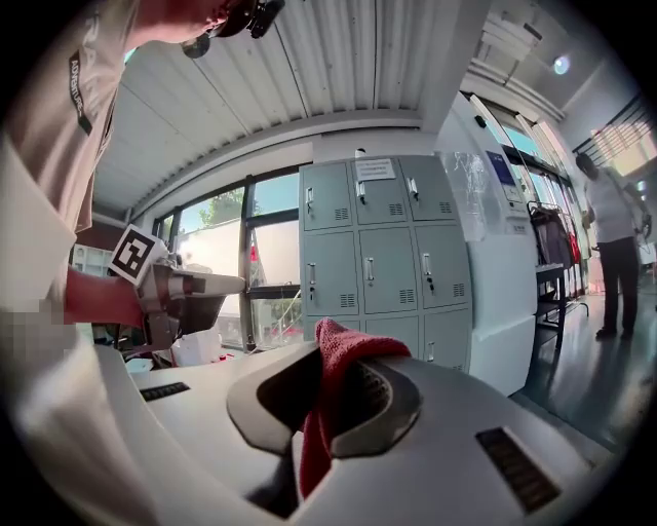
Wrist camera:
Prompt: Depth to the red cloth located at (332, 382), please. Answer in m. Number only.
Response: 0.081

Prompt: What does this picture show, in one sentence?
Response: It shows a gripper holding a red cloth in a bright room with grey lockers, large windows and a person standing off to the right.

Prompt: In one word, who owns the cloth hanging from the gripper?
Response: Unknown

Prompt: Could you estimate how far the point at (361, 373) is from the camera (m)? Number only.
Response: 0.075

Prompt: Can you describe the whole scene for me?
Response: A wide-angle view shows a gripper holding a red cloth in front of a bank of grey lockers. There are large windows behind, and a black-and-white square marker is visible on the left. On the right, a person stands on a shiny floor near a rack of hanging clothes.

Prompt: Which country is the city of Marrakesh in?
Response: Morocco

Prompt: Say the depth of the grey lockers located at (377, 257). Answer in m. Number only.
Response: 0.748

